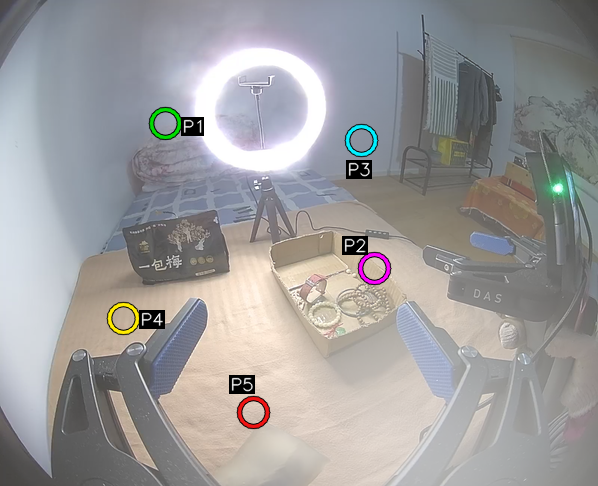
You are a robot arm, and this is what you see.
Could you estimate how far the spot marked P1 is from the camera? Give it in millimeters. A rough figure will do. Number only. 1208
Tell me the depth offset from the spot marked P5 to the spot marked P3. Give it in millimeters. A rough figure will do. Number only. 1664
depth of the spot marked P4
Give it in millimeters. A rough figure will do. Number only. 363
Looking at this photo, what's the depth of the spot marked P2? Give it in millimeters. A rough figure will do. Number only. 432
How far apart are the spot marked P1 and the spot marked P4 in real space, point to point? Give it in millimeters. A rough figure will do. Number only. 1358
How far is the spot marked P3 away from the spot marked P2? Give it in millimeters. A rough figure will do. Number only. 1795
